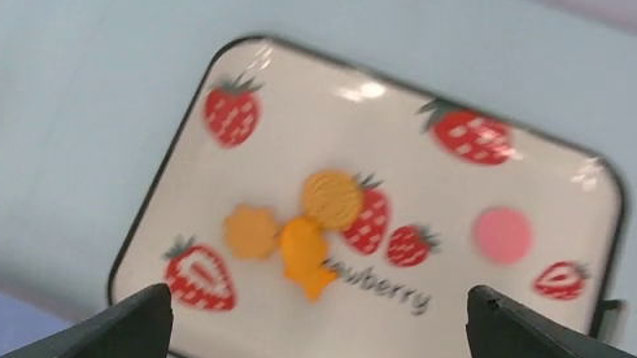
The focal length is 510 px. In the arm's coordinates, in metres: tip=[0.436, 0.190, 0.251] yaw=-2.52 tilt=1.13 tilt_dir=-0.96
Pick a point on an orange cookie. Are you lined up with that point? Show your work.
Orange cookie: at (334, 197)
Where the gripper would land if it went straight down: (319, 338)
Error right in the picture ≈ 0.013 m
Error up in the picture ≈ 0.106 m
Picture right, in the arm's axes = (cos(yaw), sin(yaw)) = (cos(-2.52), sin(-2.52)) = (-0.813, -0.582)
Picture up, in the arm's axes = (-sin(yaw), cos(yaw)) = (0.582, -0.813)
Move = error right × picture right + error up × picture up = 0.013 × (-0.813, -0.582) + 0.106 × (0.582, -0.813) = (0.051, -0.094) m
Target = tip + move = (0.436, 0.190) + (0.051, -0.094) = (0.487, 0.096) m
Length of the move = √(0.051² + (-0.094)²) = 0.107 m
Lined up (within 0.02 m)? 0.107 ≥ 0.02, so no
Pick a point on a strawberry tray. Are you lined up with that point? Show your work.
Strawberry tray: at (478, 197)
Where the gripper would land if it went straight down: (319, 338)
Error right in the picture ≈ 0.129 m
Error up in the picture ≈ 0.109 m
Picture right, in the arm's axes = (cos(yaw), sin(yaw)) = (cos(-2.52), sin(-2.52)) = (-0.813, -0.582)
Picture up, in the arm's axes = (-sin(yaw), cos(yaw)) = (0.582, -0.813)
Move = error right × picture right + error up × picture up = 0.129 × (-0.813, -0.582) + 0.109 × (0.582, -0.813) = (-0.041, -0.164) m
Target = tip + move = (0.436, 0.190) + (-0.041, -0.164) = (0.395, 0.026) m
Length of the move = √((-0.041)² + (-0.164)²) = 0.169 m
Lined up (within 0.02 m)? 0.169 ≥ 0.02, so no
